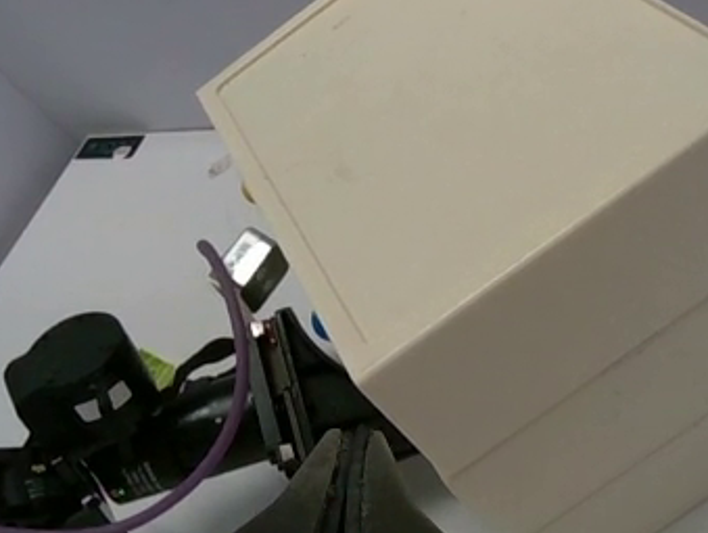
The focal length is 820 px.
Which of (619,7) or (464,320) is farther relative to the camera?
(619,7)

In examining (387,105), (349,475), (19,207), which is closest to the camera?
(349,475)

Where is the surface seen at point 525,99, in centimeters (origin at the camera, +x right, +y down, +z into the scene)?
(6.4, -6.2, 31.3)

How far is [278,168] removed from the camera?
0.364 meters

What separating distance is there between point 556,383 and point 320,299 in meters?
0.095

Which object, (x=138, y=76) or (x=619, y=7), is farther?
(x=138, y=76)

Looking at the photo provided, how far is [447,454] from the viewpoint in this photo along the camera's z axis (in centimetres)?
30.6

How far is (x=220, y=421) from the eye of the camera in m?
0.471

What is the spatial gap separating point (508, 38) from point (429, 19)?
1.91 inches

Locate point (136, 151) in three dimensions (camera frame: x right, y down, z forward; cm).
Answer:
(-24.3, -12.7, 95.0)

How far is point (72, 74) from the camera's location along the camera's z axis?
93.0 centimetres

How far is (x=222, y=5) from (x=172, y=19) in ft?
0.232

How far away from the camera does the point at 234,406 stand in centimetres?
46.1

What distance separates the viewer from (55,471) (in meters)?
0.459

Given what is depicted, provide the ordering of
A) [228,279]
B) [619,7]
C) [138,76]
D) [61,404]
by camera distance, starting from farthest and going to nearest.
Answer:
[138,76]
[228,279]
[61,404]
[619,7]

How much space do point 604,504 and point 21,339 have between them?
64.7 cm

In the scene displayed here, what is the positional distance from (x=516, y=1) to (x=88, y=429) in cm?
30.8

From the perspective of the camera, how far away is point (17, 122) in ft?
3.304

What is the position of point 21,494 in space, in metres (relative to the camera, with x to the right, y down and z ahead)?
(-0.187, 0.128, 0.456)

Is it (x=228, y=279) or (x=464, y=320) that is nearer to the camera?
(x=464, y=320)

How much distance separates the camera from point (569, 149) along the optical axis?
28.6 centimetres

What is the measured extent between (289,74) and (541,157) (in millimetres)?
160

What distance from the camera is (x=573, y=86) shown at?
0.998 feet
